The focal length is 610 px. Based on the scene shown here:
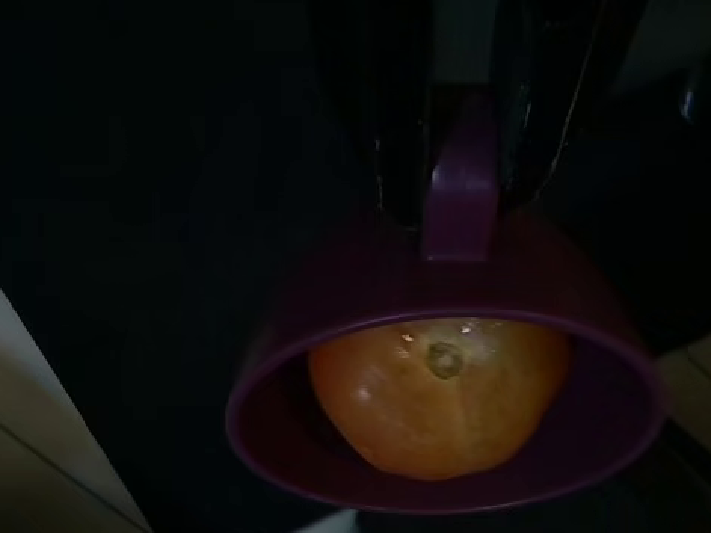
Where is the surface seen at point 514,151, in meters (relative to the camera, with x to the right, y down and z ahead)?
(0.019, -0.014, 0.072)

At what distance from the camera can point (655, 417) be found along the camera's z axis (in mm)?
123

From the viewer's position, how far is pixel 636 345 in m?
0.11

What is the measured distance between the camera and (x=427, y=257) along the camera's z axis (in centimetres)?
9.4

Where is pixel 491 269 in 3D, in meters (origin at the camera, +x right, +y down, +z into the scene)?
(0.021, 0.000, 0.093)

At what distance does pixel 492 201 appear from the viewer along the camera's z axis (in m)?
0.08

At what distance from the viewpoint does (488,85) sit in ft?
0.28

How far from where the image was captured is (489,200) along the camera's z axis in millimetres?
81

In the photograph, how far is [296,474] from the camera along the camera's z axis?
5.65 inches

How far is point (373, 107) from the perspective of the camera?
0.228ft

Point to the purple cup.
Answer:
(444, 406)
